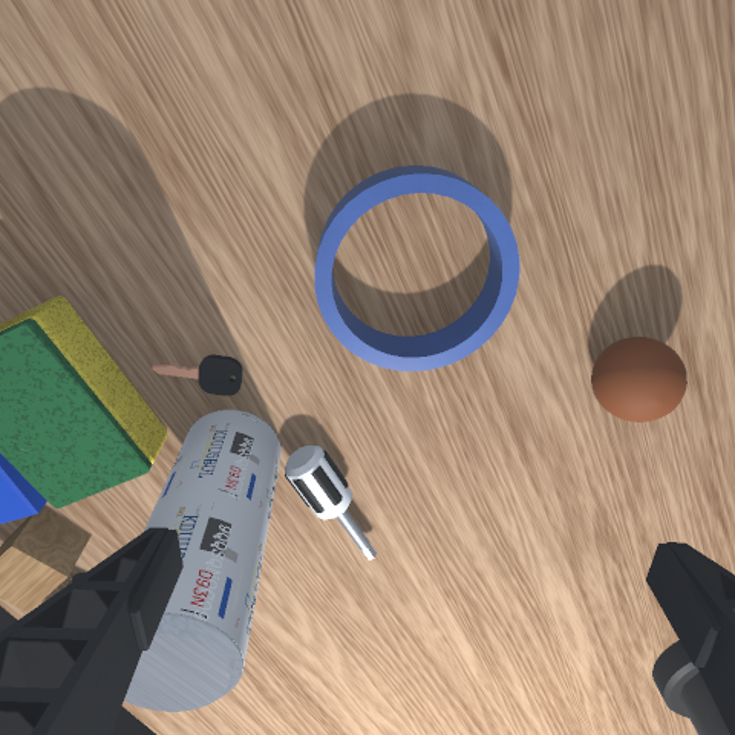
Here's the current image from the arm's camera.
### tcp to the screwdriver along the approach axis, how far
I need it in meters. Roughly is fine.
about 0.15 metres

### Does aligning the hand with the screwdriver involve moving right? True or false?
false

### Find the gripper displacement, left-right and up-down in the camera view, that aligns it with the block at (34, 559). I need it in meters. Roughly is fine.
0.20 metres to the left; 0.15 metres down

### How far do I shift left or right to line up with the can? I need it in meters. Roughly is fine.
0.07 metres to the left

### My camera shows the surface at (80, 8); should I move up or down in this frame to point straight at it?
up

### In this wrist-cam shot, is the key on the left or the right side of the fingers?
left

